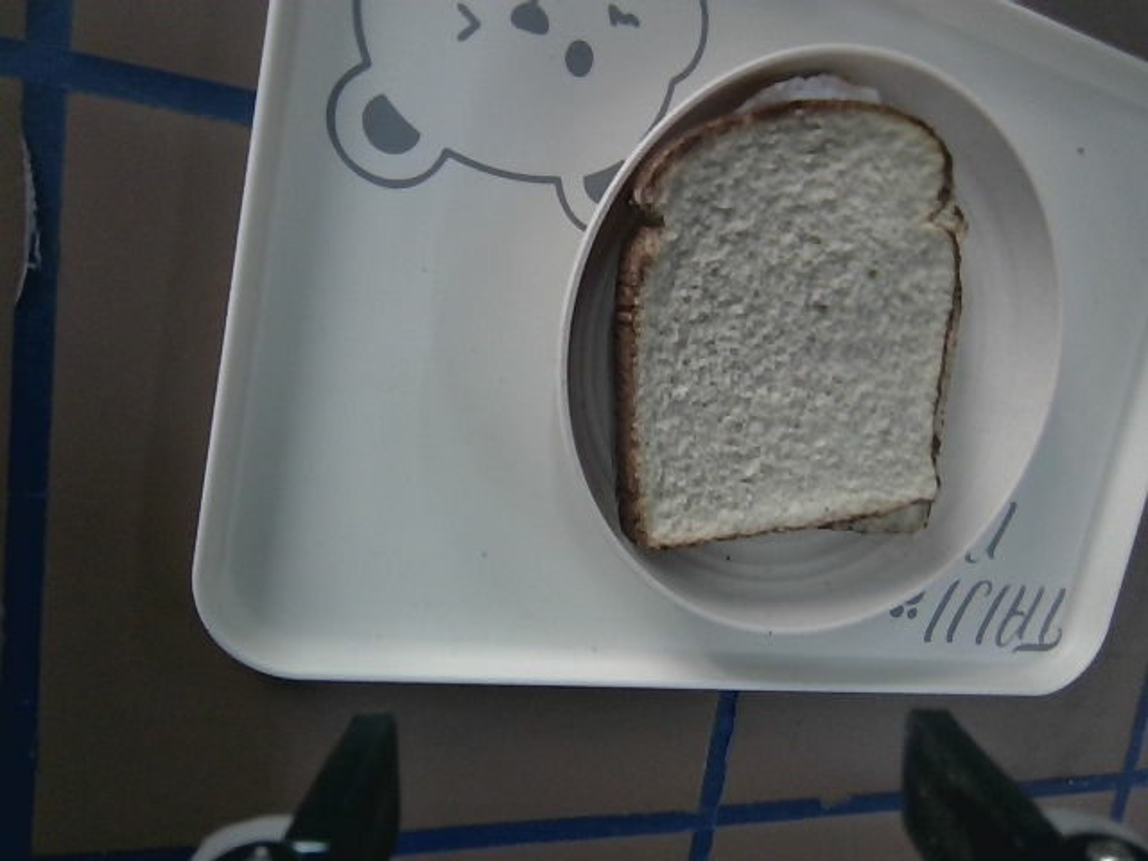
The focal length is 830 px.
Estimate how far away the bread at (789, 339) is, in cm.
25.7
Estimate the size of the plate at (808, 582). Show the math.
Real size ~ 19.1 cm
Opposite edges: (790, 631), (832, 46)
Apparent size = sqrt((832 - 790)**2 + (631 - 46)**2) = 587 px
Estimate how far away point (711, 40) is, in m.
0.269
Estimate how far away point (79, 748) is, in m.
0.246
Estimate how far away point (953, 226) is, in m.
0.261
